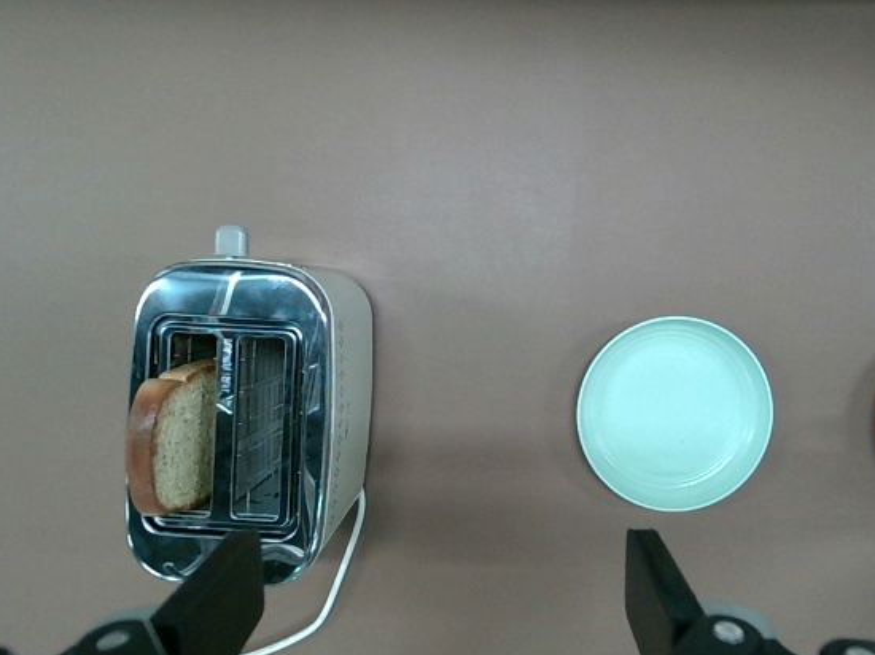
Would nudging the camera rightward bring the toaster closer to the middle of the view?

no

Suppose I mirror this picture across its vertical axis. Would the toaster then appear on the right or left?

right

